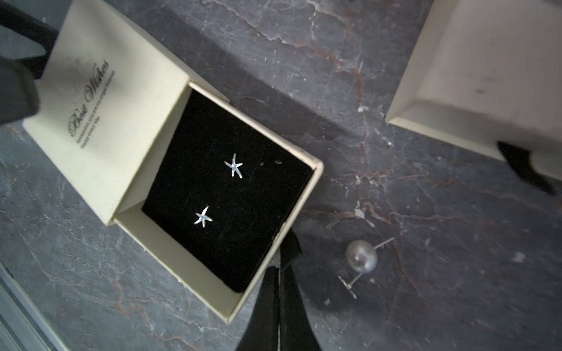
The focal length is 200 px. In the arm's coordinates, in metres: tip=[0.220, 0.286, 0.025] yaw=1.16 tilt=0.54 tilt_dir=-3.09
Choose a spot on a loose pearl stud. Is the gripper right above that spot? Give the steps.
Loose pearl stud: pixel (361, 258)
Where the gripper would land: (284, 267)
Gap right in the image ≈ 0.039 m
Gap up in the image ≈ 0.014 m
Image right, in the arm's axes = (cos(yaw), sin(yaw)) = (cos(1.16), sin(1.16)) = (0.399, 0.917)
Image up, in the arm's axes = (-sin(yaw), cos(yaw)) = (-0.917, 0.399)
Move = gap right * image right + gap up * image up = 0.039 * (0.399, 0.917) + 0.014 * (-0.917, 0.399) = (0.003, 0.041) m
Target = tip + move = (0.220, 0.286) + (0.003, 0.041) = (0.223, 0.327) m
Length of the move = sqrt(0.003^2 + 0.041^2) = 0.041 m
Lined up (within 0.02 m)? 0.041 >= 0.02, so no
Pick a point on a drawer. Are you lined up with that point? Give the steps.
Drawer: pixel (170, 252)
Where the gripper would land: (284, 267)
Gap right in the image ≈ -0.063 m
Gap up in the image ≈ 0.006 m
Image right, in the arm's axes = (cos(yaw), sin(yaw)) = (cos(1.16), sin(1.16)) = (0.399, 0.917)
Image up, in the arm's axes = (-sin(yaw), cos(yaw)) = (-0.917, 0.399)
Move = gap right * image right + gap up * image up = -0.063 * (0.399, 0.917) + 0.006 * (-0.917, 0.399) = (-0.031, -0.055) m
Target = tip + move = (0.220, 0.286) + (-0.031, -0.055) = (0.189, 0.231) m
Length of the move = sqrt((-0.031)^2 + (-0.055)^2) = 0.063 m
Lined up (within 0.02 m)? 0.063 >= 0.02, so no
